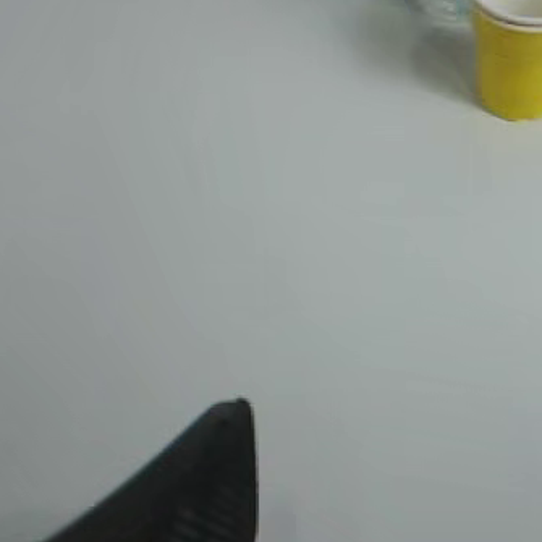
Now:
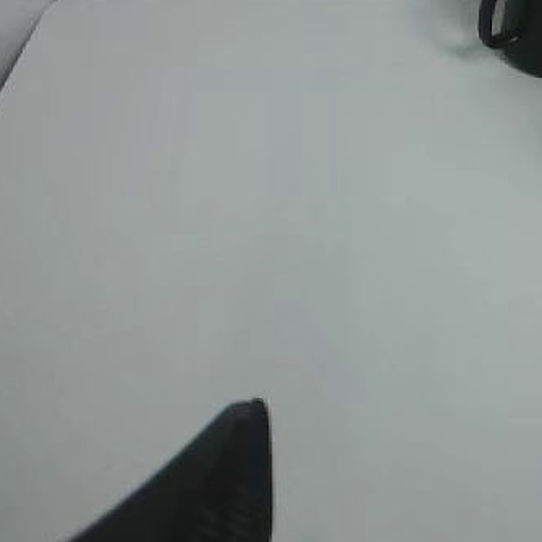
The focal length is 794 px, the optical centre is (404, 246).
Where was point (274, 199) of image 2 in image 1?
[48, 168]
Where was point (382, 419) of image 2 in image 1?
[225, 383]
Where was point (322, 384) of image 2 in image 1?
[151, 362]
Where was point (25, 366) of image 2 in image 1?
out of view
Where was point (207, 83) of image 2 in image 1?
out of view
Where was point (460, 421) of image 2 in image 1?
[306, 362]
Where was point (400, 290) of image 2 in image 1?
[215, 239]
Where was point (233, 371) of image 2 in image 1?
[46, 374]
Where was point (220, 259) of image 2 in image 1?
[1, 251]
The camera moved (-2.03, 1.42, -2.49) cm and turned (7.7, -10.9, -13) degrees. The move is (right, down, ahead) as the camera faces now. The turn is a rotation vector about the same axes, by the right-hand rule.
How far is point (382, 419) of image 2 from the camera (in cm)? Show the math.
Match in image 1: (225, 383)
Lens distortion: small
With the camera's turn undone = (225, 383) rotated by (-7.7, 10.9, 13) degrees = (337, 463)
Disparity in x = 337 - 382 = -45 px
Pixels from centre = 337 - 404 = -67 px
Depth = (focal length * move right - pixels from centre * move ahead) / disparity = (794 * (-2.03) - (-67) * (-2.49)) / (-45) = (-1611.82 - 166.83) / (-45) = -1778.65 / (-45) = 39.5 cm
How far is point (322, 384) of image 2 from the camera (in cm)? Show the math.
Match in image 1: (151, 362)
Lens distortion: small
With the camera's turn undone = (151, 362) rotated by (-7.7, 10.9, 13) degrees = (274, 423)
Disparity in x = 274 - 322 = -48 px
Pixels from centre = 274 - 404 = -130 px
Depth = (focal length * move right - pixels from centre * move ahead) / disparity = (794 * (-2.03) - (-130) * (-2.49)) / (-48) = (-1611.82 - 323.7) / (-48) = -1935.52 / (-48) = 40.3 cm
